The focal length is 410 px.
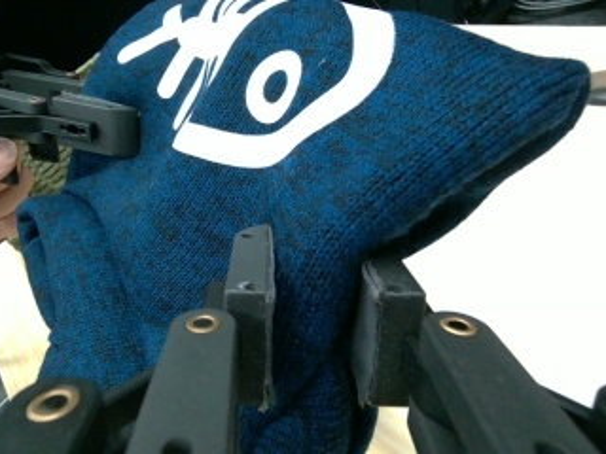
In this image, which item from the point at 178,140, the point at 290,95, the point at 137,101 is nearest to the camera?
the point at 290,95

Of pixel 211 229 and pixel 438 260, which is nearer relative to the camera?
pixel 211 229

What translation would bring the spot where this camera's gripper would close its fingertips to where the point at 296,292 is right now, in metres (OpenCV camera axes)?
(0.000, 0.007, -0.030)

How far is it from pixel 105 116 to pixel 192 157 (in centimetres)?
7.9

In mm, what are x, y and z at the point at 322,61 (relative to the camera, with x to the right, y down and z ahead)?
(4, -38, 95)

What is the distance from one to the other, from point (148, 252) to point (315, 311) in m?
0.081

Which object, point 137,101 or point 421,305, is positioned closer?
point 421,305

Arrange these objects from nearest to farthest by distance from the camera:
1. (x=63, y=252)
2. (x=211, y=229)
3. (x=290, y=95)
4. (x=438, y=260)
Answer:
(x=290, y=95)
(x=211, y=229)
(x=63, y=252)
(x=438, y=260)

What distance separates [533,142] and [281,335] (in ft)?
0.194

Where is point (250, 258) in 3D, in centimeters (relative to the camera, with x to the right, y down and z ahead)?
(-1.0, 0.6, 8.0)

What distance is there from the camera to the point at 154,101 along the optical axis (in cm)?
18.5

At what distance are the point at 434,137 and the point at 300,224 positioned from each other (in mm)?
30

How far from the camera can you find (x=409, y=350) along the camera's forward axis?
0.072 metres

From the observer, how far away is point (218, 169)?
0.118 metres

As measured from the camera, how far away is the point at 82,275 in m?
0.158

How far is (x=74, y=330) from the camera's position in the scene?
0.461 ft

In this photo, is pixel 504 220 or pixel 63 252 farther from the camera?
pixel 504 220

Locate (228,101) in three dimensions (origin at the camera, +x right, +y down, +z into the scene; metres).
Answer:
(-0.023, -0.038, 0.123)

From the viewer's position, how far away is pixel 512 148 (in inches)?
2.89

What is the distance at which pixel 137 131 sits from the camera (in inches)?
7.45

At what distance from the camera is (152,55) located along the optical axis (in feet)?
0.604

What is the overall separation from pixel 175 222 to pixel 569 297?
0.242 metres

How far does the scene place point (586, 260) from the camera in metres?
0.271

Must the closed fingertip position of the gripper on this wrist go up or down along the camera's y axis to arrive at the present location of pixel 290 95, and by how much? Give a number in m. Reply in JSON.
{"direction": "up", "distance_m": 0.038}

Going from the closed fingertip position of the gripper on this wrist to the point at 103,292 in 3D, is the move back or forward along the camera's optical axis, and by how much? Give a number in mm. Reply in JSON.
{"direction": "forward", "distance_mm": 41}

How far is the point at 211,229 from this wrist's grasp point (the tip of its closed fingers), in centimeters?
2.6

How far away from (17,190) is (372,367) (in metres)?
0.238
